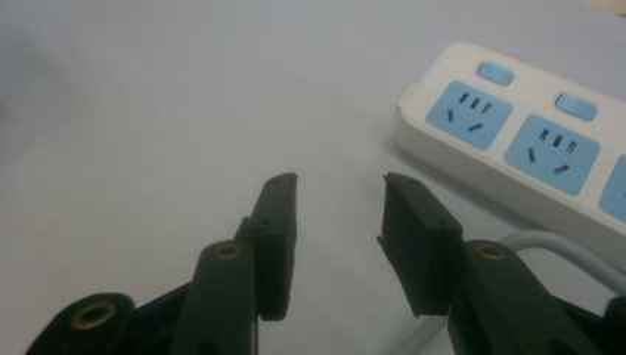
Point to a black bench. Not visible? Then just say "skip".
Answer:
skip
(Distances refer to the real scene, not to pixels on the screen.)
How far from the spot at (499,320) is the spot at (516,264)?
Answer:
~18 mm
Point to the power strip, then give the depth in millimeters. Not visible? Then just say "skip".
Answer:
(517,139), 158 mm
